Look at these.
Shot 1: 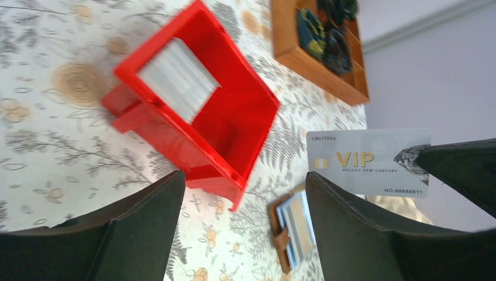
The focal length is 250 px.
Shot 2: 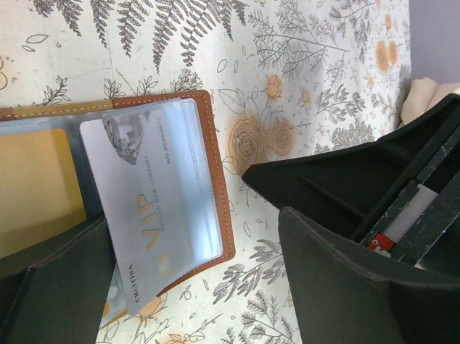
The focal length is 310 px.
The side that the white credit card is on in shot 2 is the left.
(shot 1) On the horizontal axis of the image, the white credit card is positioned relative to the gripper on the right.
